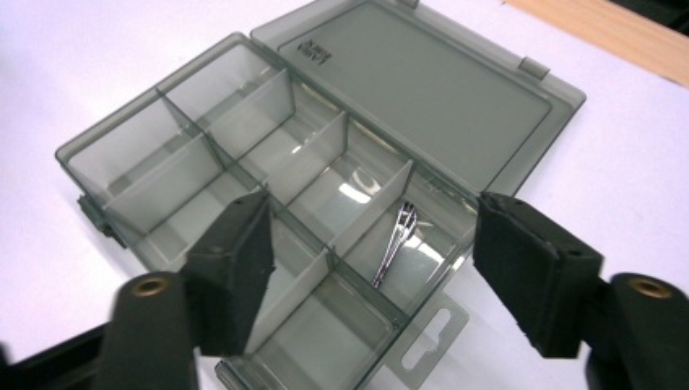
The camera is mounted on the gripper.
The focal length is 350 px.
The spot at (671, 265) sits 20 centimeters from the camera.
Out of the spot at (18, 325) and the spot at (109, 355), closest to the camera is the spot at (109, 355).
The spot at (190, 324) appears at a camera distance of 6 centimeters.
